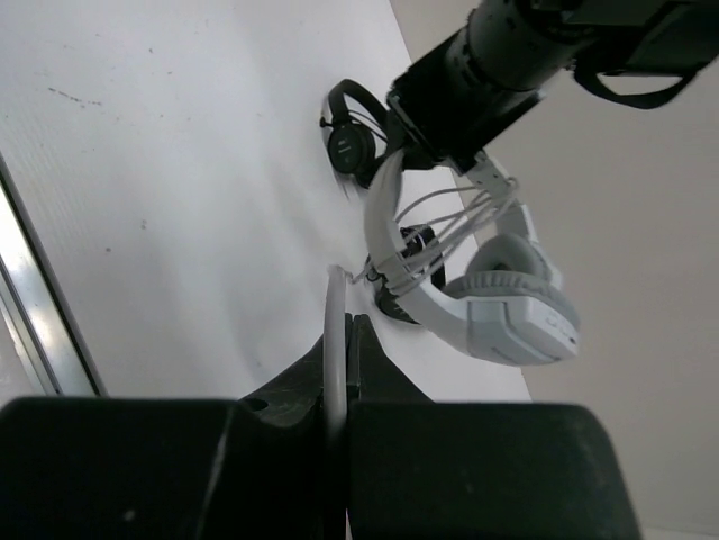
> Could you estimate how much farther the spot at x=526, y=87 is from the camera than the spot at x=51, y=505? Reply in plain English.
Compared with the spot at x=51, y=505, the spot at x=526, y=87 is farther from the lens by 21 cm.
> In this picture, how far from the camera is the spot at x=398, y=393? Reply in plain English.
Relative to the camera, the spot at x=398, y=393 sits at a depth of 8 cm.
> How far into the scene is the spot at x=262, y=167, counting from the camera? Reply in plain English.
Along the camera's viewing axis, the spot at x=262, y=167 is 53 cm out.
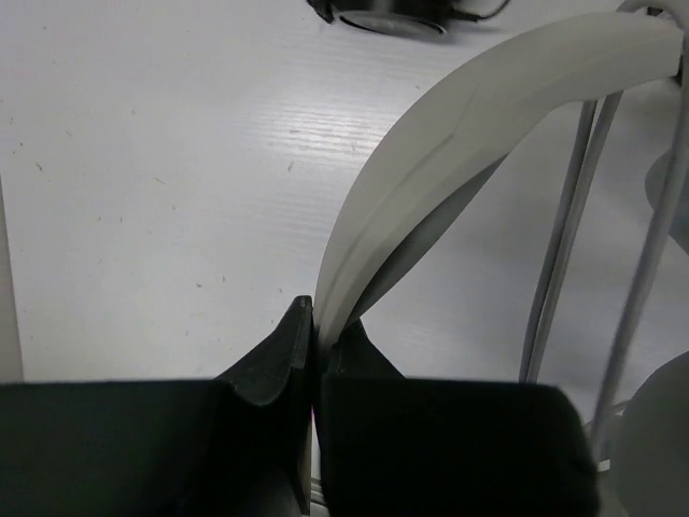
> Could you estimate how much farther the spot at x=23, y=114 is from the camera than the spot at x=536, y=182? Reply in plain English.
Compared with the spot at x=536, y=182, the spot at x=23, y=114 is farther from the lens by 9 cm.
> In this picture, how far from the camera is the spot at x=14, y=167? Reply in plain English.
Relative to the camera, the spot at x=14, y=167 sits at a depth of 38 cm.
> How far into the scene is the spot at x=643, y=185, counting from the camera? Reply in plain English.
Along the camera's viewing axis, the spot at x=643, y=185 is 26 cm out.
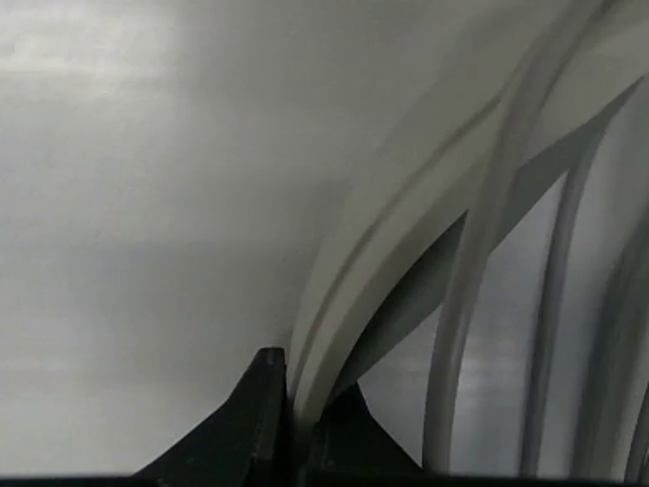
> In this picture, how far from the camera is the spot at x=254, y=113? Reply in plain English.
Relative to the camera, the spot at x=254, y=113 sits at a depth of 14 cm.
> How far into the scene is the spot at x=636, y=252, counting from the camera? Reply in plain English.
Along the camera's viewing axis, the spot at x=636, y=252 is 16 cm out.
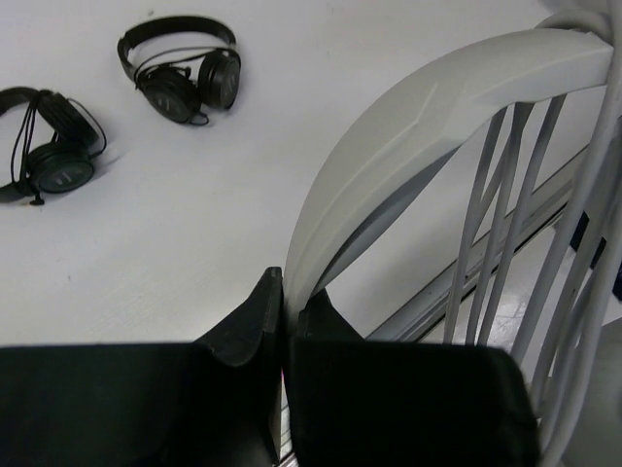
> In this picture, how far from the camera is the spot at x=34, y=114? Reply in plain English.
Relative to the camera, the spot at x=34, y=114 sits at a depth of 44 cm.
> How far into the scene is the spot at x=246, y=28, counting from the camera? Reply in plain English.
Along the camera's viewing axis, the spot at x=246, y=28 is 56 cm out.
